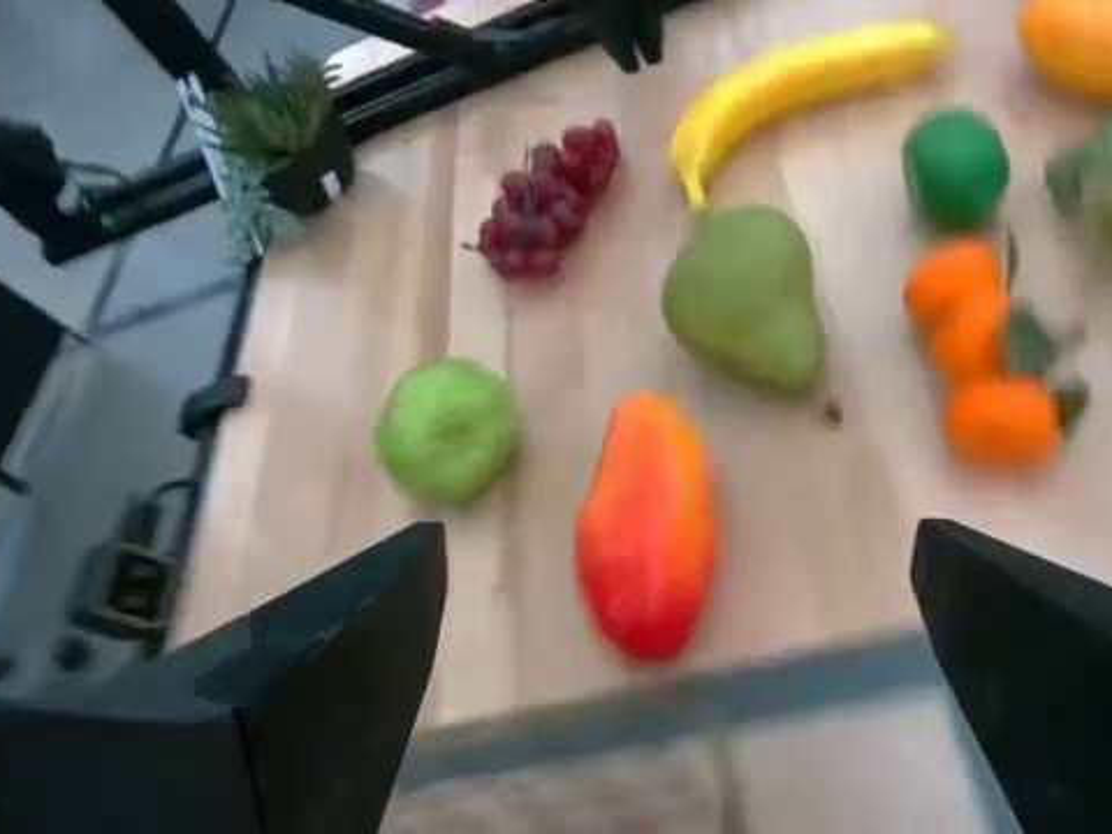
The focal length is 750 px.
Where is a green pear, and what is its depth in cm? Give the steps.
Pixel: (744, 320)
Edges: (743, 207), (743, 378)
Span in the image = 378 - 207 = 171 px
True span ~ 8.4 cm
Depth = focal length * true span / span in the image = 750 * 8.4 / 171 = 36.8 cm
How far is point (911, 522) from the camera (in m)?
0.327
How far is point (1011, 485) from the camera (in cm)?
32.0
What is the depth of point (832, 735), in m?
0.294
